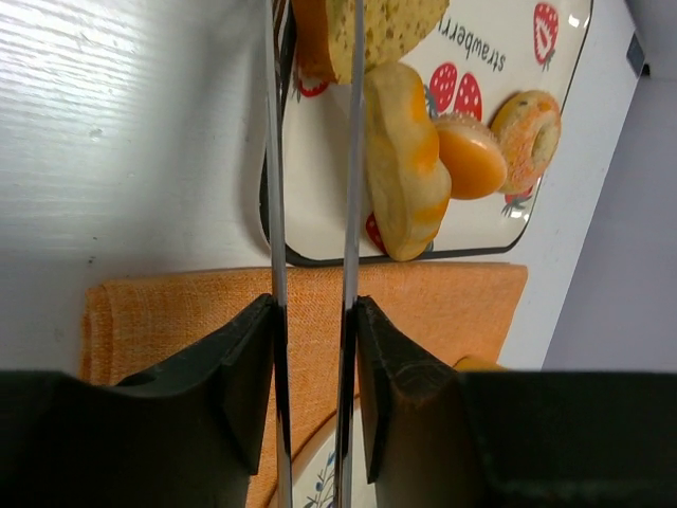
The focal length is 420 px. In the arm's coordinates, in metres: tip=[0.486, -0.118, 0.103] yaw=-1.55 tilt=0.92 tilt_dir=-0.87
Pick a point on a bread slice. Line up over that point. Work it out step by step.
Bread slice: at (407, 179)
Going straight down, the gripper lands at: (200, 251)
Error right in the picture ≈ 0.083 m
Error up in the picture ≈ 0.032 m
Picture right, in the arm's axes = (cos(yaw), sin(yaw)) = (cos(-1.55), sin(-1.55)) = (0.021, -1.000)
Picture up, in the arm's axes = (-sin(yaw), cos(yaw)) = (1.000, 0.021)
Move = error right × picture right + error up × picture up = 0.083 × (0.021, -1.000) + 0.032 × (1.000, 0.021) = (0.034, -0.082) m
Goal = tip + move = (0.486, -0.118) + (0.034, -0.082) = (0.520, -0.200) m
Length of the move = √(0.034² + (-0.082)²) = 0.089 m
Lined up already (within 0.02 m)? 0.089 ≥ 0.02, so no
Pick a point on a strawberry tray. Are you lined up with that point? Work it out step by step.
Strawberry tray: at (490, 50)
Going straight down, the gripper lands at: (200, 251)
Error right in the picture ≈ 0.259 m
Error up in the picture ≈ 0.108 m
Picture right, in the arm's axes = (cos(yaw), sin(yaw)) = (cos(-1.55), sin(-1.55)) = (0.021, -1.000)
Picture up, in the arm's axes = (-sin(yaw), cos(yaw)) = (1.000, 0.021)
Move = error right × picture right + error up × picture up = 0.259 × (0.021, -1.000) + 0.108 × (1.000, 0.021) = (0.113, -0.257) m
Goal = tip + move = (0.486, -0.118) + (0.113, -0.257) = (0.599, -0.375) m
Length of the move = √(0.113² + (-0.257)²) = 0.281 m
Lined up (within 0.02 m)? 0.281 ≥ 0.02, so no
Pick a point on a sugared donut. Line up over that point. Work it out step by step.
Sugared donut: at (527, 124)
Going straight down, the gripper lands at: (200, 251)
Error right in the picture ≈ 0.282 m
Error up in the picture ≈ 0.051 m
Picture right, in the arm's axes = (cos(yaw), sin(yaw)) = (cos(-1.55), sin(-1.55)) = (0.021, -1.000)
Picture up, in the arm's axes = (-sin(yaw), cos(yaw)) = (1.000, 0.021)
Move = error right × picture right + error up × picture up = 0.282 × (0.021, -1.000) + 0.051 × (1.000, 0.021) = (0.057, -0.281) m
Goal = tip + move = (0.486, -0.118) + (0.057, -0.281) = (0.543, -0.399) m
Length of the move = √(0.057² + (-0.281)²) = 0.287 m
Lined up already (within 0.02 m)? 0.287 ≥ 0.02, so no
